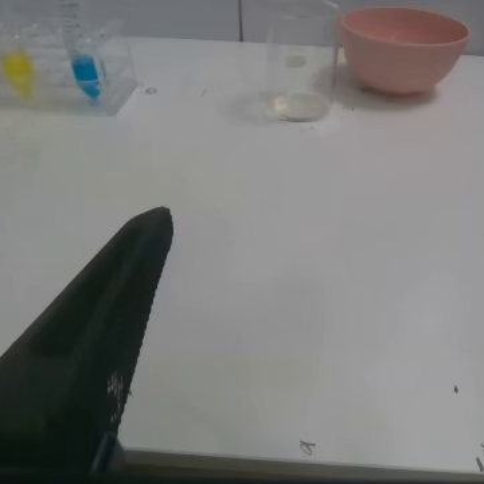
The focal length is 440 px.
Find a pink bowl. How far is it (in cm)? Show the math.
Position in the image: (402, 54)
Edge pixels: (344, 50), (463, 50)
Apparent size = 463 - 344 = 119 px
Physical size ≈ 12.7 cm
Depth = focal length × physical size / apparent size = 440 × 12.7 / 119 = 47.0 cm
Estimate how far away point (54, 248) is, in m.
0.313
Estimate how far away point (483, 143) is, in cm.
45.1
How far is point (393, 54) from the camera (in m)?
0.457
